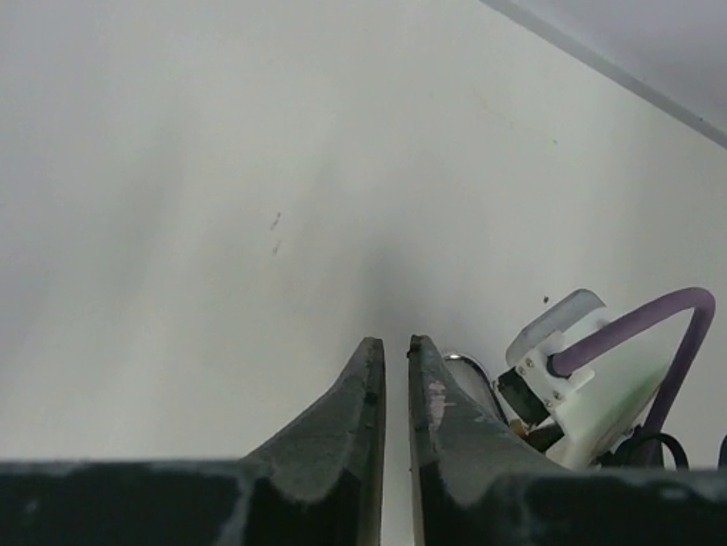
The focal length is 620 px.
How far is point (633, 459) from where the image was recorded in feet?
0.849

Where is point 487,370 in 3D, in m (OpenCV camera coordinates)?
(0.083, 0.065, 0.404)

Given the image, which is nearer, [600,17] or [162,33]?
[162,33]

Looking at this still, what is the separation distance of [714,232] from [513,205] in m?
0.213

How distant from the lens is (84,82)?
0.356 m

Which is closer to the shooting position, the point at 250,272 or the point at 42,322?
the point at 42,322

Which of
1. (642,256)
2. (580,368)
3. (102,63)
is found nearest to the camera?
(580,368)

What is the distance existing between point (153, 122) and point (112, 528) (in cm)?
36.3

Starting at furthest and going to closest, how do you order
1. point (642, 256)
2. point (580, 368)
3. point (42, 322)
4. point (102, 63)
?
point (642, 256) > point (102, 63) > point (42, 322) > point (580, 368)

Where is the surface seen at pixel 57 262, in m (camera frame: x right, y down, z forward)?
(-0.157, -0.006, 0.328)

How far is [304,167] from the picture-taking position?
1.288ft

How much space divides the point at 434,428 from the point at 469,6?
46.0 centimetres

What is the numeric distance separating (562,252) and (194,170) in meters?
0.264

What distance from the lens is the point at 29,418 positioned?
12.08 inches

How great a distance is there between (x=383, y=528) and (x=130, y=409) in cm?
15.4

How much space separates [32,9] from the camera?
13.99 inches

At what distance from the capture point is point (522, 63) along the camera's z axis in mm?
485

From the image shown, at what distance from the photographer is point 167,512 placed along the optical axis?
33 millimetres

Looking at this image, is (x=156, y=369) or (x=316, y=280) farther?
(x=316, y=280)

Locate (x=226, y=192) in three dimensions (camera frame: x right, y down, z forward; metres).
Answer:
(-0.080, -0.048, 0.370)

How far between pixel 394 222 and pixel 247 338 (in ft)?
0.403

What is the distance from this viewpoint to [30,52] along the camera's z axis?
350 millimetres

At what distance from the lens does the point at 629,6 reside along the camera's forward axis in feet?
1.584
